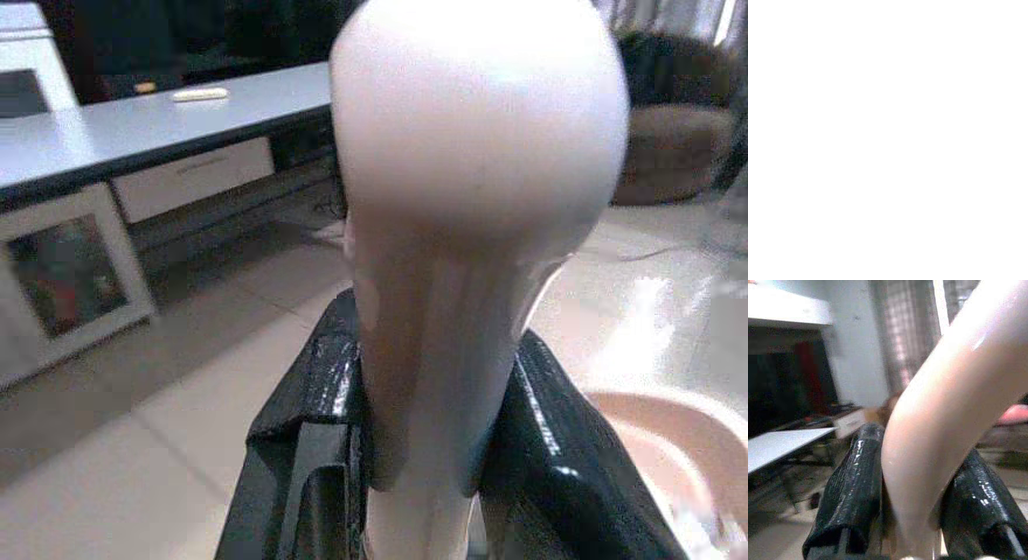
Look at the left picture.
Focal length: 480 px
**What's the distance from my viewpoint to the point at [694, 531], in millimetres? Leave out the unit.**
445

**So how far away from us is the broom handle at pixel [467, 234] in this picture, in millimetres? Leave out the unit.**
58

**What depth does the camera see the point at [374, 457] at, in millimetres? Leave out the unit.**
72

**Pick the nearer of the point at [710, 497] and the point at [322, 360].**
point at [322, 360]

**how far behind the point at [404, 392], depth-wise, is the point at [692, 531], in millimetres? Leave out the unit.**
385

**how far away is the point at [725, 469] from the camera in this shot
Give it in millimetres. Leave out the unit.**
440

